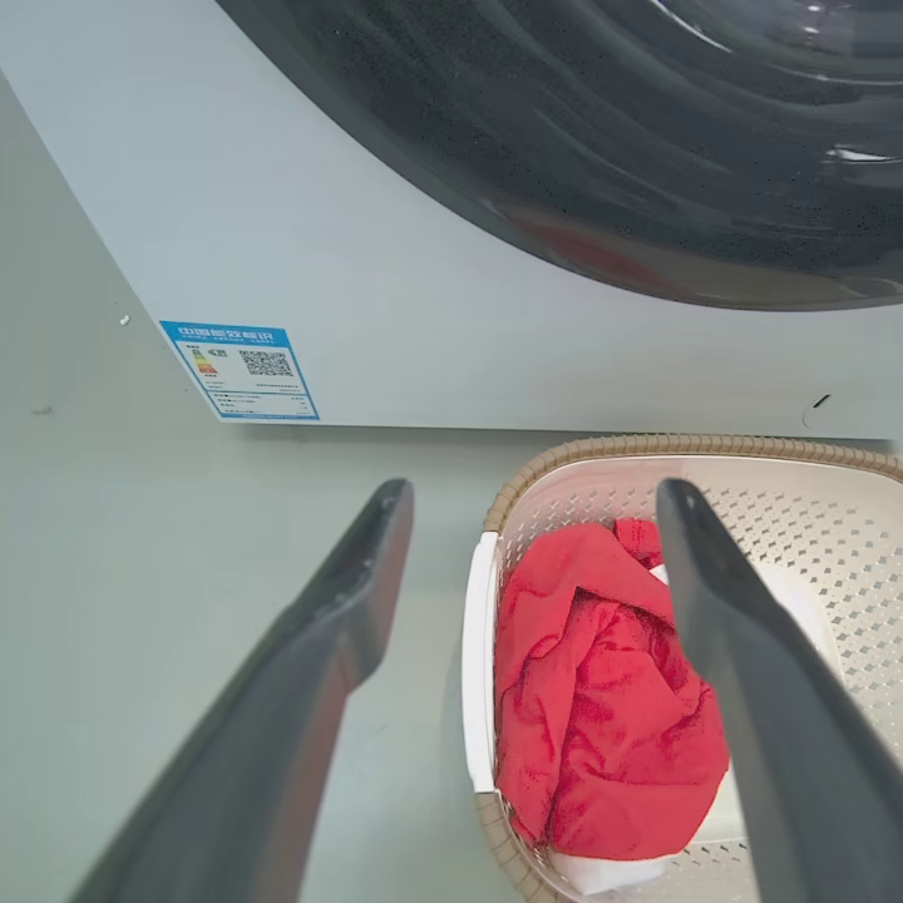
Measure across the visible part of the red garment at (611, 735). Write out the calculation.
Real span ≈ 15.8 cm
Endpoints: (609, 531), (613, 859)
Span in the image = √((613 − 609)² + (859 − 531)²) = 328 px
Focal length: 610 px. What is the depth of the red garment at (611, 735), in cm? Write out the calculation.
Depth = focal length × real span / span in the image = 610 × 15.8 / 328 = 29.4 cm
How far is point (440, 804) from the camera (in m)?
0.385
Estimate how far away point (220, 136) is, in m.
0.239
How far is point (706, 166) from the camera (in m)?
0.241
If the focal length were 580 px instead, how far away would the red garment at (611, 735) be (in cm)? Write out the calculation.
Depth = focal length × real span / span in the image = 580 × 15.8 / 328 = 27.9 cm
